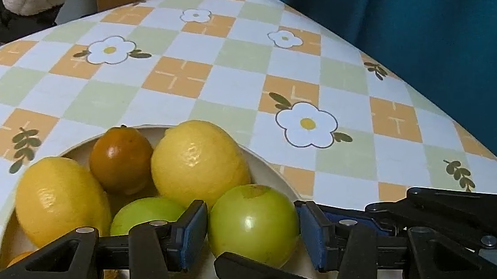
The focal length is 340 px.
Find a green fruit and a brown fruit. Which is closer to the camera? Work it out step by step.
Green fruit: pixel (253, 224), depth ≈ 14.4 cm
Brown fruit: pixel (121, 157), depth ≈ 19.0 cm
Depths: 14.4 < 19.0
Closer: green fruit
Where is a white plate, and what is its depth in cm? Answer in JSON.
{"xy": [266, 174], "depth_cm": 21.9}
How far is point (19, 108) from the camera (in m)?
0.253
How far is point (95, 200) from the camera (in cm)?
16.4
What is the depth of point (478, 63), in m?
0.339
